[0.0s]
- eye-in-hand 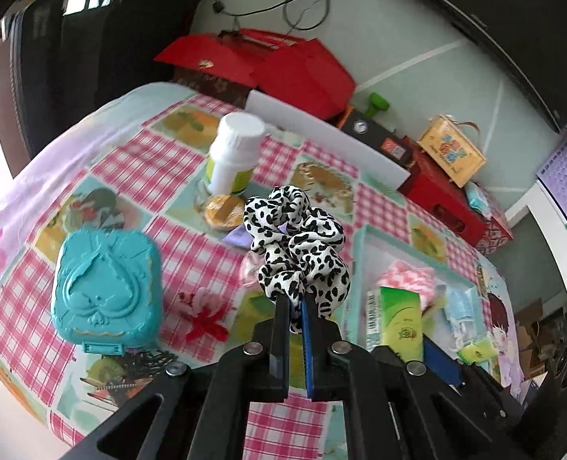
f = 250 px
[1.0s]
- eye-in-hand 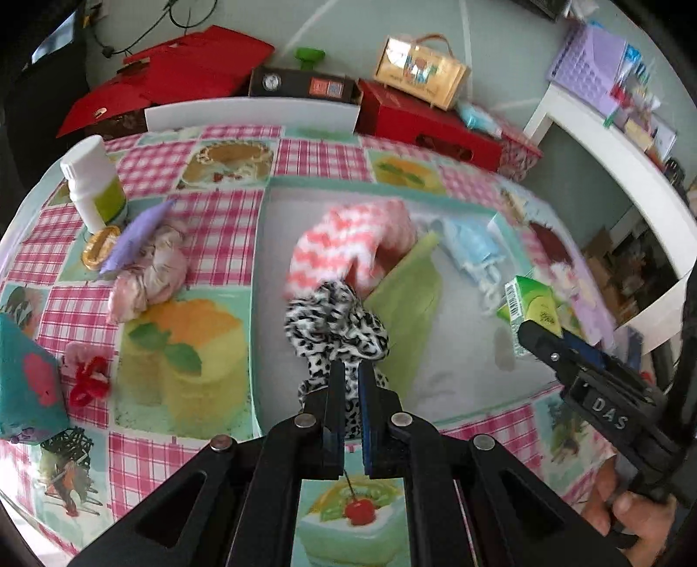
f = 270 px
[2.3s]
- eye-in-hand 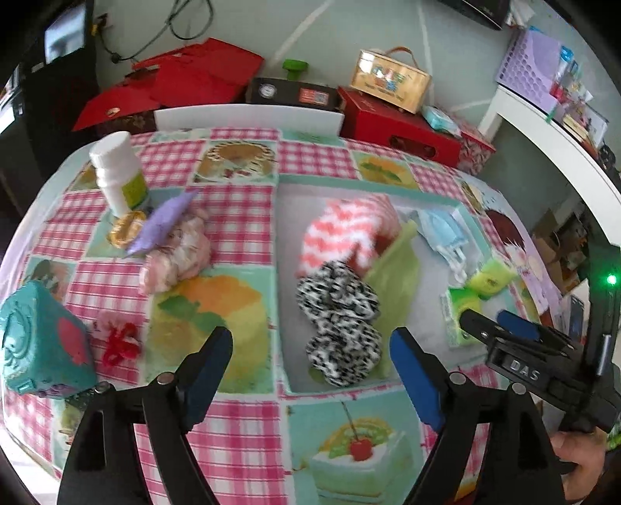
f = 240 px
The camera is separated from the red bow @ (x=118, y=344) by fourteen centimetres.
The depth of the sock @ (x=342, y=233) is twenty-one centimetres.
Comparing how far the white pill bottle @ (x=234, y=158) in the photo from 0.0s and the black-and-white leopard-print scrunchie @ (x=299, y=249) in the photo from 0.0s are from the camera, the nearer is the black-and-white leopard-print scrunchie.
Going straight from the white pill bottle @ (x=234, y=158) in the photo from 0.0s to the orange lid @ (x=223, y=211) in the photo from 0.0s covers six centimetres.
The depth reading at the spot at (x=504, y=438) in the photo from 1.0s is eighteen centimetres.
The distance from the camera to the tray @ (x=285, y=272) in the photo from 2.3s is twenty-two centimetres.
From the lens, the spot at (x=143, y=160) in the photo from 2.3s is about twenty-nine centimetres away.
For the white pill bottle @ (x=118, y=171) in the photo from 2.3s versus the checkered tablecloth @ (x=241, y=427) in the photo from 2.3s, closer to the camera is the checkered tablecloth.
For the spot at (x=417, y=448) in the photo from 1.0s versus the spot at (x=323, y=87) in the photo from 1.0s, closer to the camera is the spot at (x=417, y=448) in the photo from 1.0s.
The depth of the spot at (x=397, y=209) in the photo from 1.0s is twenty-one centimetres.
